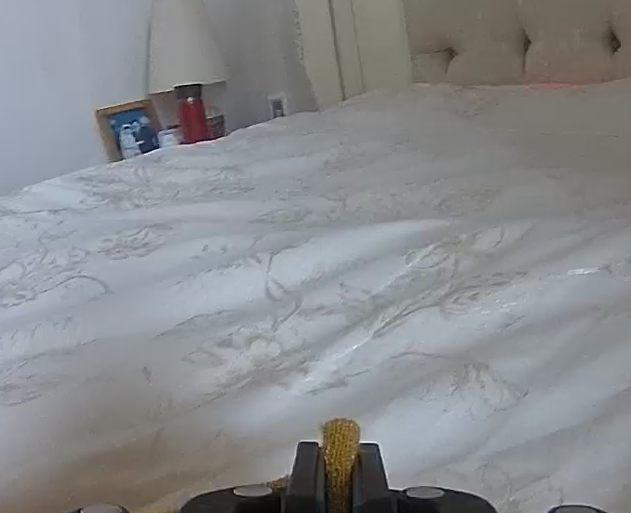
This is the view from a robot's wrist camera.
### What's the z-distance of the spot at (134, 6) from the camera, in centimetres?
171.0

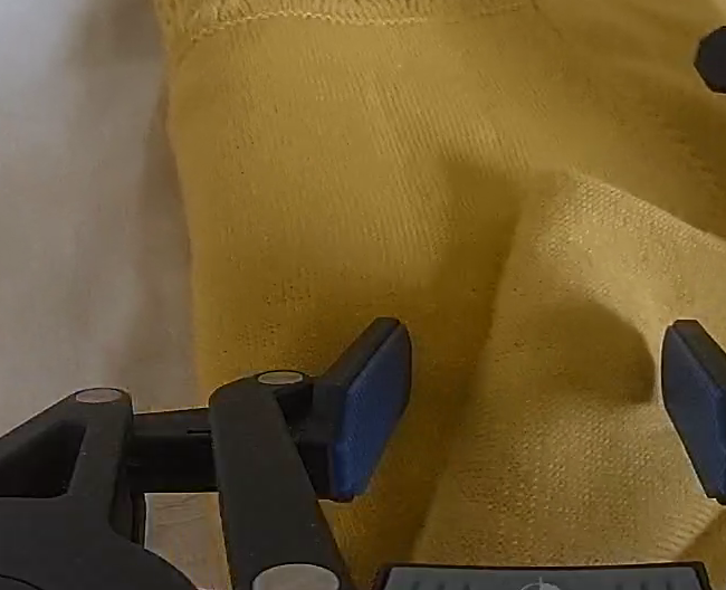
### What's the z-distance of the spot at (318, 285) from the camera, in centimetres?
16.3

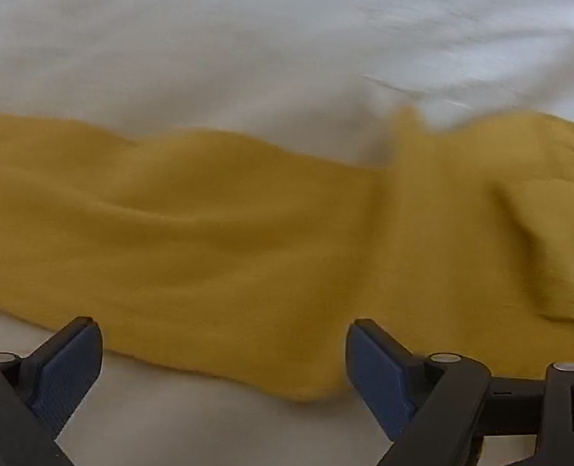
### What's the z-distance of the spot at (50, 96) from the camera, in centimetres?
27.2

